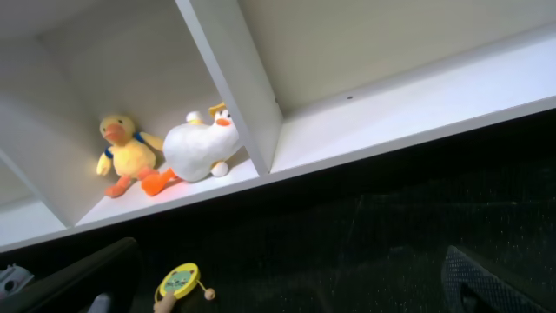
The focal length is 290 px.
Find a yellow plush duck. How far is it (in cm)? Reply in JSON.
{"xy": [134, 157], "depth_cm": 45.1}
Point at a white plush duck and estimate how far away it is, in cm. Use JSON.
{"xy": [201, 144], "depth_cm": 34.8}
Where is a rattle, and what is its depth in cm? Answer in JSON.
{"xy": [180, 282], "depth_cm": 33.8}
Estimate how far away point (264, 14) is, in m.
0.422
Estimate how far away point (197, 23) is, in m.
0.253
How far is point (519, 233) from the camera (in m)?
0.250
